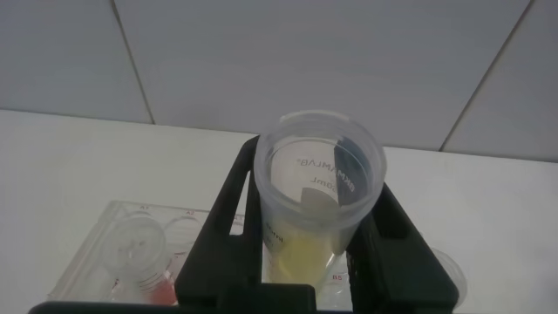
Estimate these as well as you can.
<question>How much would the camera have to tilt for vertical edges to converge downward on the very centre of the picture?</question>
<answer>45 degrees</answer>
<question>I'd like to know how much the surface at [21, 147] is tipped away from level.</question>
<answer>0 degrees</answer>
